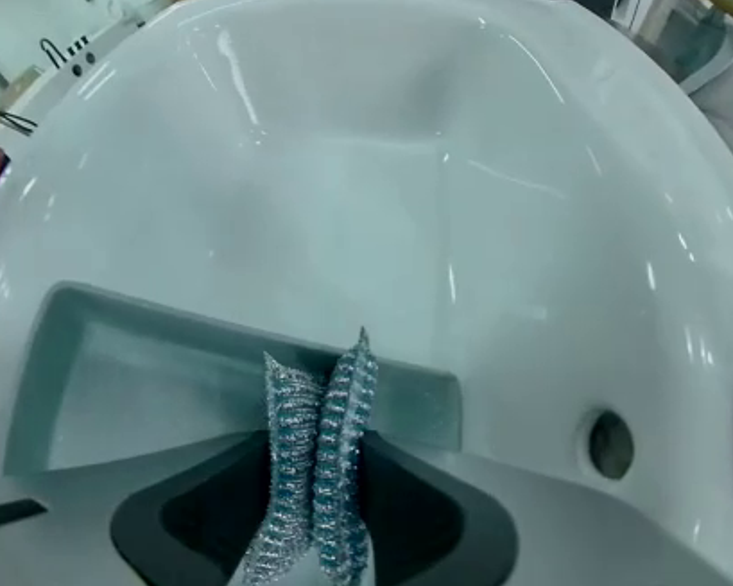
<question>Which is farther from the spot the photo was taken from, the point at [348, 504] or the point at [380, 174]? Tell me briefly.</question>
<answer>Farther: the point at [380, 174]</answer>
<question>Which is farther from the spot the photo was taken from, the point at [468, 232] or the point at [185, 169]? Tell me briefly.</question>
<answer>Farther: the point at [468, 232]</answer>
<question>Can you tell how far the point at [233, 149] is from the camera? Answer in a sentence.</question>
<answer>The camera is 17.4 centimeters from the point at [233, 149].</answer>
